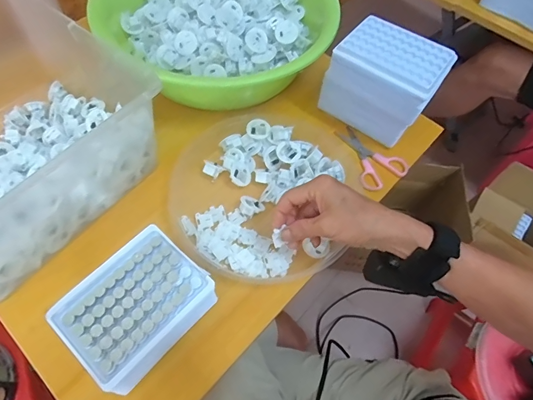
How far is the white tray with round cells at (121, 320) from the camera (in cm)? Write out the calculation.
Opposite edges: (186, 255), (79, 362)
Actual size ≈ 15.5 cm
Size in pixels = sqrt((186 - 79)^2 + (362 - 255)^2) = 151 px
Focal length ≈ 360 px
Distance from the camera = focal length * actual size / size in pixels = 360 * 15.5 / 151 = 37.0 cm
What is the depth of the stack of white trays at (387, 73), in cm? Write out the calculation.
Opposite edges: (409, 30), (353, 127)
Actual size ≈ 15.5 cm
Size in pixels = sqrt((409 - 353)^2 + (127 - 30)^2) = 112 px
Distance from the camera = focal length * actual size / size in pixels = 360 * 15.5 / 112 = 49.8 cm
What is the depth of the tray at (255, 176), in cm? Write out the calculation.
Opposite edges: (169, 185), (358, 185)
Actual size ≈ 24.5 cm
Size in pixels = 358 - 169 = 189 px
Distance from the camera = focal length * actual size / size in pixels = 360 * 24.5 / 189 = 46.7 cm
